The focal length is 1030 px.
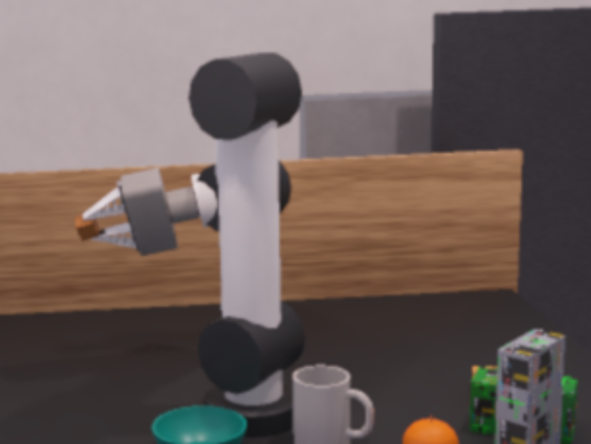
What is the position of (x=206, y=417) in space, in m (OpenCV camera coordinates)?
(-0.121, 0.264, 1.386)

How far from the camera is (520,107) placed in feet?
7.673

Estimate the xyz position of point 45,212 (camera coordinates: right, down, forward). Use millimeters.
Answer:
(-466, -18, 1886)

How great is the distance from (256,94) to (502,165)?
836 millimetres

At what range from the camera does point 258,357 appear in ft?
4.467

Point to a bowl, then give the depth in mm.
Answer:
(200, 431), 1380 mm

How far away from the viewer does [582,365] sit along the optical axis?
1653 mm

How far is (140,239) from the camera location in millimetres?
1548

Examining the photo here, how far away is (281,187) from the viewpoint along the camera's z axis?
156.4 cm

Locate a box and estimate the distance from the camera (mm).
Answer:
(529, 402), 1273 mm

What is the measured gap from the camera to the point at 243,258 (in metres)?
1.366

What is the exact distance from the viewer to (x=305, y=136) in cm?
261.3

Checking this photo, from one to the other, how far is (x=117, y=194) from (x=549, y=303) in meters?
1.284

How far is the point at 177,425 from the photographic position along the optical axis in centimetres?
137.3
